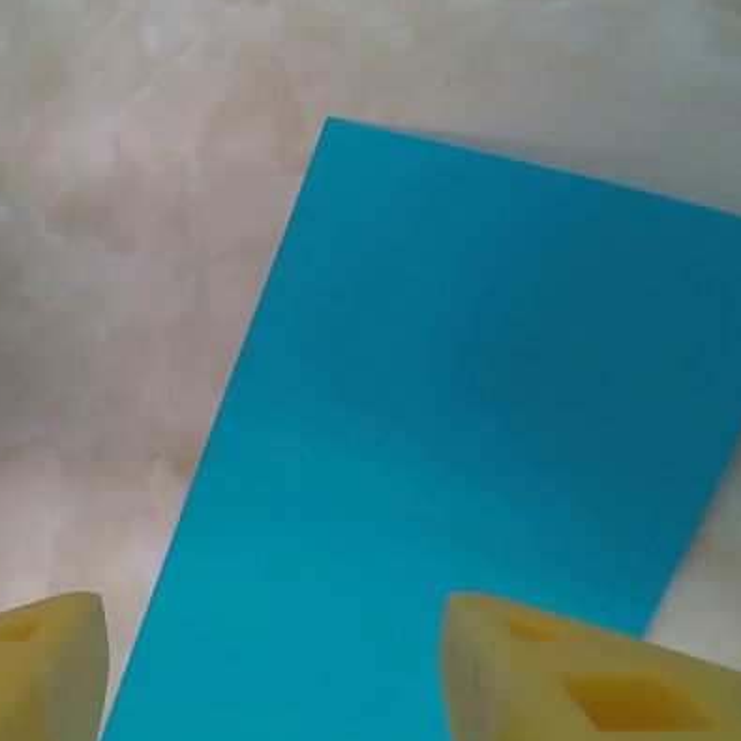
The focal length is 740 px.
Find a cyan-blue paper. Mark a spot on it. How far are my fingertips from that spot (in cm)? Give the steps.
Where the fingertips would meet: at (275, 628), depth ≈ 9.3 cm
Cyan-blue paper: at (505, 361), depth ≈ 13.8 cm
Forward = object depth − fingertip depth = 13.8 − 9.3 = 4.5 cm
Right of the fingertips ≈ 4.3 cm
Down from the fingertips ≈ -3.3 cm
Straight-line distance = √(forward² + right² + down²) = √(4.5² + 4.3² + (-3.3)²) = 7.0 cm
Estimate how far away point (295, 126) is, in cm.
16.4
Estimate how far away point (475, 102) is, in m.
0.143
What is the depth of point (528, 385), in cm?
13.5
